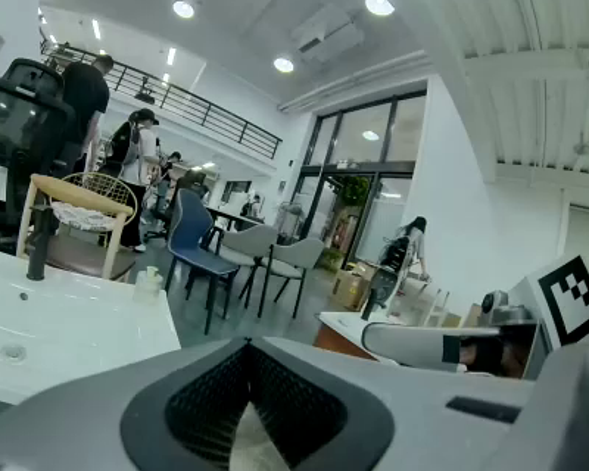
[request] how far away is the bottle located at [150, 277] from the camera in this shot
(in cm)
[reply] The bottle located at [150, 277] sits about 47.7 cm away.
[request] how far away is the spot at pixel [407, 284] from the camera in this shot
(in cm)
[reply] The spot at pixel [407, 284] sits about 318.2 cm away.
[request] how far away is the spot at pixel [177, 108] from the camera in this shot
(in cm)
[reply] The spot at pixel [177, 108] sits about 498.6 cm away.
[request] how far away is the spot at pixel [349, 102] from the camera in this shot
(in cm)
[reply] The spot at pixel [349, 102] sits about 556.5 cm away.
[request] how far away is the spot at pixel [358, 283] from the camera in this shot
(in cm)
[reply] The spot at pixel [358, 283] sits about 346.2 cm away.
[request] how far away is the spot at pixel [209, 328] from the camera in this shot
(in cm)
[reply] The spot at pixel [209, 328] sits about 134.5 cm away.
